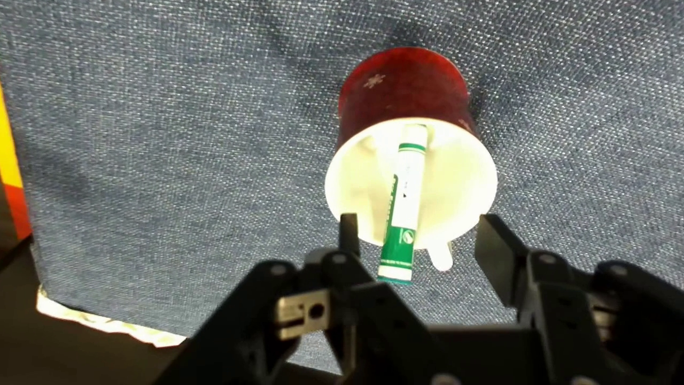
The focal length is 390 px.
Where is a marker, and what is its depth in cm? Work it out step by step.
Pixel: (395, 269)
Edges: (390, 201), (419, 205)
Span in the image = sqrt((419 - 390)**2 + (205 - 201)**2) = 29 px
Real span ~ 1.6 cm
Depth = focal length * real span / span in the image = 390 * 1.6 / 29 = 21.5 cm
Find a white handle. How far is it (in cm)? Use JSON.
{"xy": [438, 250], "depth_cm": 24.0}
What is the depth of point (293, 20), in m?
0.24
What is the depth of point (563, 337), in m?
0.08
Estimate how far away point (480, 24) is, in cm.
23.8
